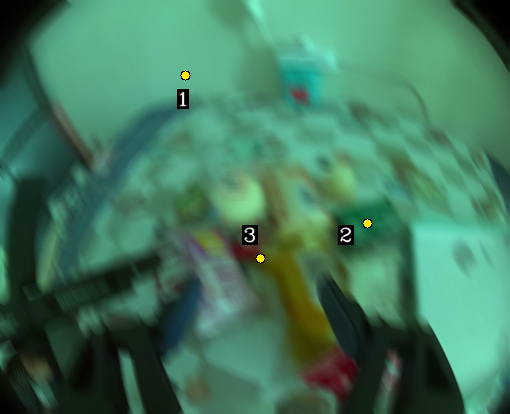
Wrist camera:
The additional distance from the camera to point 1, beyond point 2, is 24.4 cm.
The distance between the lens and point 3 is 18.8 cm.
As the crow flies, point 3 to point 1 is 55.9 cm.
